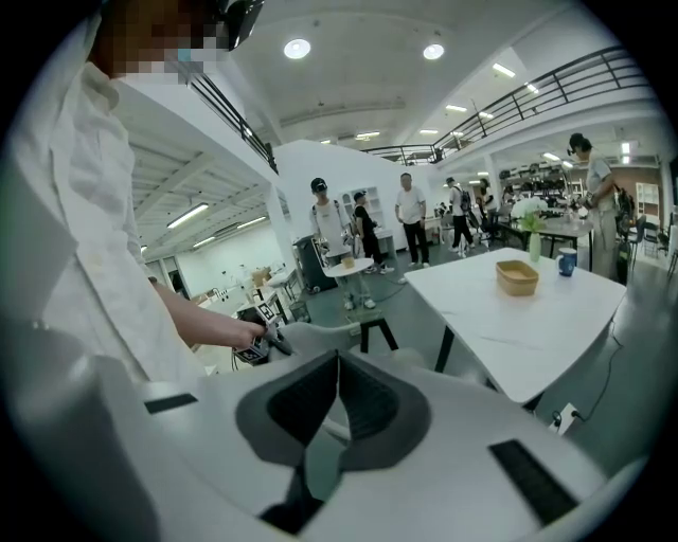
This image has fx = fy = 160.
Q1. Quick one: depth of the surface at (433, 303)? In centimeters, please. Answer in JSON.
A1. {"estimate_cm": 47.4}

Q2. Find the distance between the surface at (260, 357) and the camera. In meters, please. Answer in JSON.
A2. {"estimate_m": 0.343}

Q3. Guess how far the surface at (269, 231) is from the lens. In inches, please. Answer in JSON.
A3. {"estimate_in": 183.0}

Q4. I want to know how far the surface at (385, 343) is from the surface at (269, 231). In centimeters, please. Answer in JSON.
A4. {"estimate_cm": 464.0}

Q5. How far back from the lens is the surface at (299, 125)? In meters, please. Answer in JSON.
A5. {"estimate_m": 4.675}

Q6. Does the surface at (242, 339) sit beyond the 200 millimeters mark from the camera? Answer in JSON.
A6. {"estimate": true}

